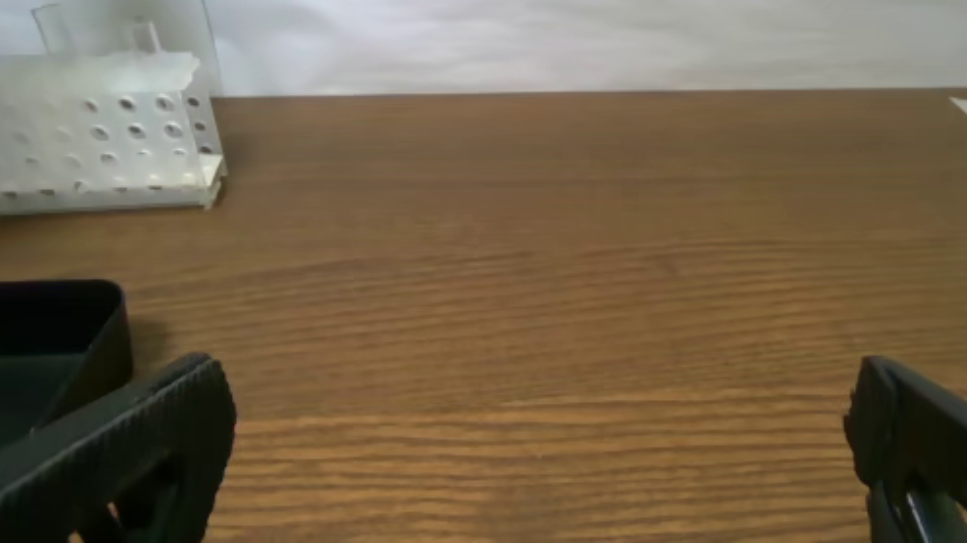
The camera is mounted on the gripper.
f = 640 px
[request] Give the horizontal offset in the image from the fingertips to the rack @ (75, 133). Reply in plain English.
[reply] Maybe 0.314 metres to the left.
[request] In this image, is the tray @ (14, 336) less than 0.2 metres from the tips of the fingers?
[reply] No.
[request] Determine if the end effector, advanced 0.5 metres along its pointing direction, would still be short of the rack @ (75, 133).
[reply] No.
